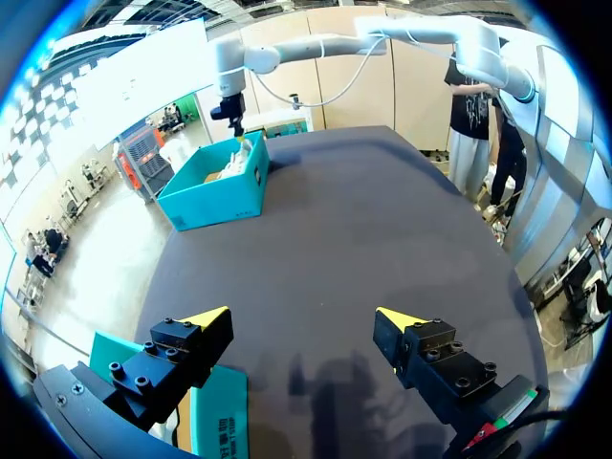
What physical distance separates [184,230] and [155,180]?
2.80m

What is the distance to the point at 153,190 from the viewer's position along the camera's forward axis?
2469 mm

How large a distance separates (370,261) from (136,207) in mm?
3932

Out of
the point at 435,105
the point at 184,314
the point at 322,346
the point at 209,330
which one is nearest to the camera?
the point at 209,330

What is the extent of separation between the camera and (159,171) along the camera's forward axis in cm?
245.1

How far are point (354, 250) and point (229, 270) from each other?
0.945 ft

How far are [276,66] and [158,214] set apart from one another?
8.962 ft

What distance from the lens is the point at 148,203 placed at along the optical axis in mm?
2643

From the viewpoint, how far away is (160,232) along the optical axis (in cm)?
199.6

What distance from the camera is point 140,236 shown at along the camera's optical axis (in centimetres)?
204.6

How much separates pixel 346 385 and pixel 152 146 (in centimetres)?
347.1

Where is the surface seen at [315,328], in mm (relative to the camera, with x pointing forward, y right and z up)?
(326, 19, -164)

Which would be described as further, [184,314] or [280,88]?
[280,88]

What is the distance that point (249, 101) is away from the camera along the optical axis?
205.6 cm

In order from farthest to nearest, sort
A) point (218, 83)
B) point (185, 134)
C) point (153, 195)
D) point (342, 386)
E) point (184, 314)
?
point (185, 134) → point (153, 195) → point (218, 83) → point (184, 314) → point (342, 386)

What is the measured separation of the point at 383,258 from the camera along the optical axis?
0.40 meters

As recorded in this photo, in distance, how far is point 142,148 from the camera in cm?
208.6

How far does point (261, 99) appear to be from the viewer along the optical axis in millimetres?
2043

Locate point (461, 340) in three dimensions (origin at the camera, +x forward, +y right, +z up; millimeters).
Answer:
(243, 284, -193)

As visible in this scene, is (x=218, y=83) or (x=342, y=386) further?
(x=218, y=83)

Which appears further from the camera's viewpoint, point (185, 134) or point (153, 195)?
point (185, 134)

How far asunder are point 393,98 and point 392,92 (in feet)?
0.27

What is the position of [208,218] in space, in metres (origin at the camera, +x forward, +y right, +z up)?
(0.550, -0.281, 0.046)
